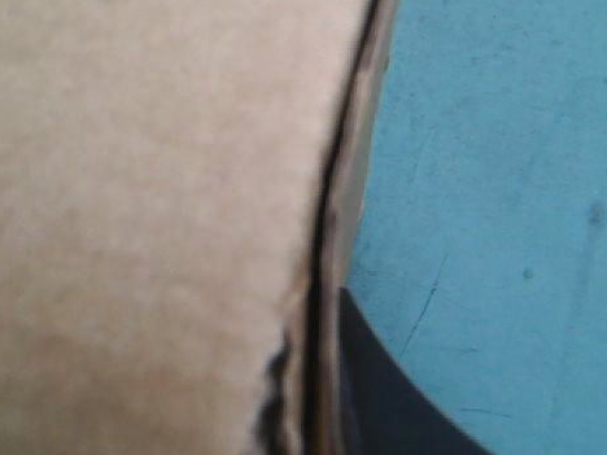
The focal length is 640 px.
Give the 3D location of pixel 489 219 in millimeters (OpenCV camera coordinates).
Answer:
(76, -3, 264)

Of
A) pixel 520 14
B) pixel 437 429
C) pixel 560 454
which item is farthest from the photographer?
pixel 520 14

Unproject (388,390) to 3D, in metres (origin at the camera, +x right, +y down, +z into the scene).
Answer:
(0.011, 0.021, 0.087)

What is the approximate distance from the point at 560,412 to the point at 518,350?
26mm

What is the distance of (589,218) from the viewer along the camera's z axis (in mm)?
264

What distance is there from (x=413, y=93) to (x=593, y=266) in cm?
10.0

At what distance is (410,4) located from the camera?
0.929ft

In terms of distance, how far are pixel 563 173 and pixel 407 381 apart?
0.206 m

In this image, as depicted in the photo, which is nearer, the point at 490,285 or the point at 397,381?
the point at 397,381

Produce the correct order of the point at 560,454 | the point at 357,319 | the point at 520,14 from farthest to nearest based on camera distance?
1. the point at 520,14
2. the point at 560,454
3. the point at 357,319

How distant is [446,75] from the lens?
277 mm

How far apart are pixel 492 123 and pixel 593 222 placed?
5.6 cm

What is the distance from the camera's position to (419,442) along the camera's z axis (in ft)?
0.245

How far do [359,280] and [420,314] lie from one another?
2.7cm

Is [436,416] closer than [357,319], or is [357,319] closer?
[436,416]

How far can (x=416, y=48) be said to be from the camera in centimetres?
27.9

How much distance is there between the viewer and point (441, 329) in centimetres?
25.6

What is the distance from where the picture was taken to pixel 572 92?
0.900ft

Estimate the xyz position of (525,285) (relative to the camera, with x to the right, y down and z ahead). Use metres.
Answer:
(0.088, 0.023, 0.259)

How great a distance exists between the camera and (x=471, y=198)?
0.266 m

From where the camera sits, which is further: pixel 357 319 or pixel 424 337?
pixel 424 337

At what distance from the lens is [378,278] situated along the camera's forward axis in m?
0.260

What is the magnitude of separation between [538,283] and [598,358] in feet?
0.112
